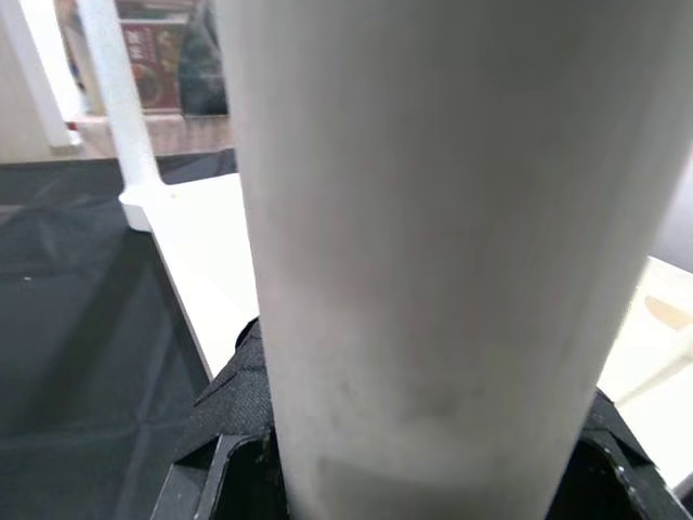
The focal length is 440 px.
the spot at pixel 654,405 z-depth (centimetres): 25.0
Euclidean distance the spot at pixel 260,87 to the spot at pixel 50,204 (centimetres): 66.2
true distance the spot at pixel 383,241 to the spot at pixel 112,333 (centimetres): 37.1
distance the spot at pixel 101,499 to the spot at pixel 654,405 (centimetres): 31.3
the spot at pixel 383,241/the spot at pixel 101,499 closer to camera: spot at pixel 383,241
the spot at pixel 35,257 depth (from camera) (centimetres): 46.2
